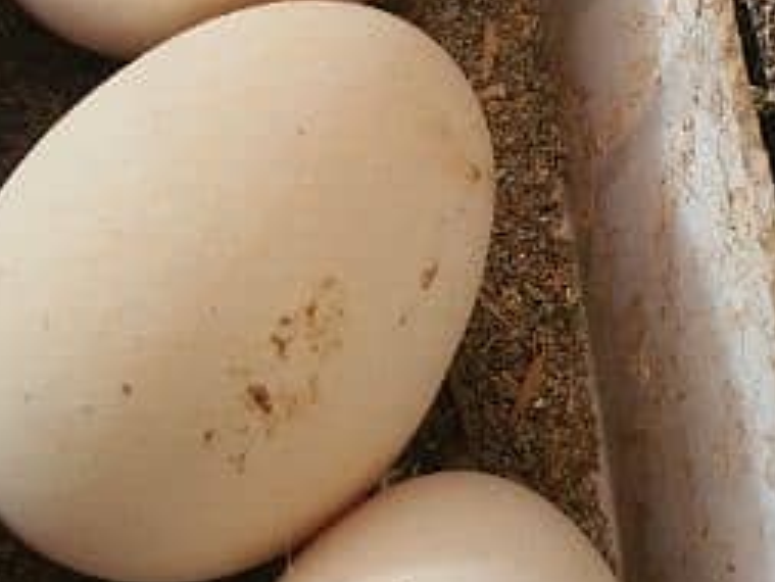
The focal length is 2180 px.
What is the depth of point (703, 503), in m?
0.207
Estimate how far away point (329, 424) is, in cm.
19.8
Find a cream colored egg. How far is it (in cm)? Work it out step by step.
Position in the image: (222, 295)
Endpoints: (19, 534), (424, 38)
Size in the image = √((424 - 19)² + (534 - 38)²) = 640 px
Physical size ≈ 5.8 cm
Distance from the camera = focal length · physical size / size in the image = 2180 · 5.8 / 640 = 19.8 cm
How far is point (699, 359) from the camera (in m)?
0.210
